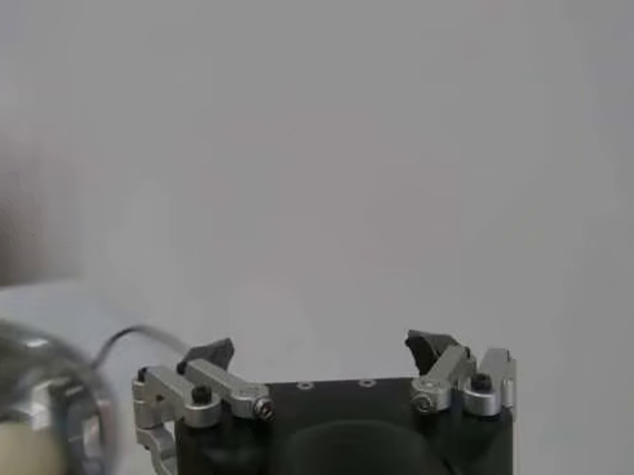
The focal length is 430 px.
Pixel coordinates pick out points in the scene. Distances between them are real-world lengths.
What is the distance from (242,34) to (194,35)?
0.274 feet

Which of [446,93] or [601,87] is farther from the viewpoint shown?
[446,93]

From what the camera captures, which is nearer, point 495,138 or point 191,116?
point 495,138

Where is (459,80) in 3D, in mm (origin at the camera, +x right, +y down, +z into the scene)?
(118, -131, 363)

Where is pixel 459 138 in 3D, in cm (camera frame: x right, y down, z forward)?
(12.0, -8.4, 36.9)

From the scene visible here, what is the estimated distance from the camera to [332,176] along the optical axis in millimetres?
438

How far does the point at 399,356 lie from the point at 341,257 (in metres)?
0.11

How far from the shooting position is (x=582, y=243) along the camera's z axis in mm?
327

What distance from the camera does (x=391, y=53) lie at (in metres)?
0.39

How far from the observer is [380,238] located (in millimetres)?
415

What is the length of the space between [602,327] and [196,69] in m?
0.51

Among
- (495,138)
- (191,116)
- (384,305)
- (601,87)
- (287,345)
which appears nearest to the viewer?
(601,87)

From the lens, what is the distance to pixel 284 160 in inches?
18.45

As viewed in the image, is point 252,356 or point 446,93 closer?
point 446,93

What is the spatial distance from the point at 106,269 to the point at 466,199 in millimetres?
567

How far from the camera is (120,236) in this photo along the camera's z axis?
0.65 m

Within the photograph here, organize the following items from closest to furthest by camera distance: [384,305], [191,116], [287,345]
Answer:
[384,305] < [287,345] < [191,116]

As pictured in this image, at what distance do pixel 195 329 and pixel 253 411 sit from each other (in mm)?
455

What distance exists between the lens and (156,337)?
0.62 m

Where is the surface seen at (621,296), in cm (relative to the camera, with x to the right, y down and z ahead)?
(22.1, 4.3, 31.7)

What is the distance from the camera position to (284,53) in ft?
1.50

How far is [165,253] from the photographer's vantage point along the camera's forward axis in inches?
23.32
